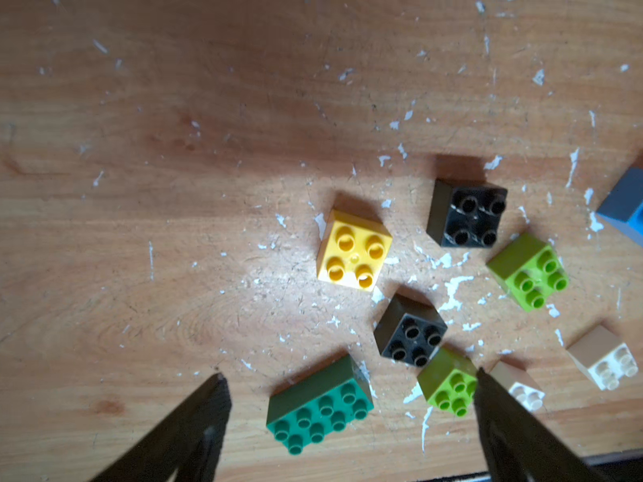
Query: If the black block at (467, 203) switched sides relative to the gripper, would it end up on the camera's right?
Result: no
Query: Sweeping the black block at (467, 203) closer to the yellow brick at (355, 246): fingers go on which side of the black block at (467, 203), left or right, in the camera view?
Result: right
